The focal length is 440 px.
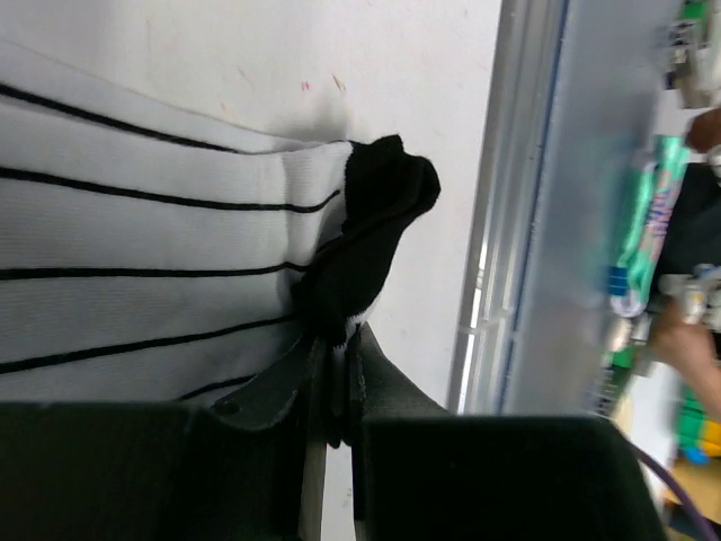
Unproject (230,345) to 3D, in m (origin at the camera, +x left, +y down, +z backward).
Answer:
(0.036, 0.020, -0.124)

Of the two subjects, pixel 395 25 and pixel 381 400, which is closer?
pixel 381 400

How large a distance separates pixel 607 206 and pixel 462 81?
357 mm

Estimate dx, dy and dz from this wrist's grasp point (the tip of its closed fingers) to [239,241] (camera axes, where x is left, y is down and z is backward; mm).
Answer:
(26, -26, 30)

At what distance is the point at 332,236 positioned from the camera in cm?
14.0

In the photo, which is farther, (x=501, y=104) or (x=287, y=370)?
(x=501, y=104)

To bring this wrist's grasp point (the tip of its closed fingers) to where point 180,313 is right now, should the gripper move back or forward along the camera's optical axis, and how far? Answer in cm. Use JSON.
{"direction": "back", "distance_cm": 3.8}

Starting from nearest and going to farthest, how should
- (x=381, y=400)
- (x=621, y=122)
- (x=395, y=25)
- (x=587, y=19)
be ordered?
(x=381, y=400) → (x=395, y=25) → (x=587, y=19) → (x=621, y=122)

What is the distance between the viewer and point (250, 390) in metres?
0.08

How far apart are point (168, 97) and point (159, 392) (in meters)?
0.07

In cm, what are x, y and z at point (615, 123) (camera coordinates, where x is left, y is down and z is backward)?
(-25.5, -14.9, -43.3)

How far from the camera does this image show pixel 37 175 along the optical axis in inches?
3.26

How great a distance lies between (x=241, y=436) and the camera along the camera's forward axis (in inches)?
1.60

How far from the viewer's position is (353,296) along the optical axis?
13.6 cm

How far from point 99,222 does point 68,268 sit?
11 mm

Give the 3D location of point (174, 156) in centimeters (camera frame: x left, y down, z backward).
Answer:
(4.3, -2.7, -10.2)

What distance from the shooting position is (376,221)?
0.439 ft

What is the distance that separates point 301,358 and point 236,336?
0.101 feet

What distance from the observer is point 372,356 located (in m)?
0.10

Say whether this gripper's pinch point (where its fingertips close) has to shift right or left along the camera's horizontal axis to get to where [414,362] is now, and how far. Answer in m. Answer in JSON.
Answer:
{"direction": "right", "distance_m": 0.032}

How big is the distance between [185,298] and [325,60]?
81 mm

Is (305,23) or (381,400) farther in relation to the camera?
(305,23)

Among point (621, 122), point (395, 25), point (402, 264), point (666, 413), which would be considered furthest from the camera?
point (666, 413)

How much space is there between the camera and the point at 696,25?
0.58m

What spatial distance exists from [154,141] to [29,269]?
0.04m

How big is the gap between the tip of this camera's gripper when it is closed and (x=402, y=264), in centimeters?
5.1

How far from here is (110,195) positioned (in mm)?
93
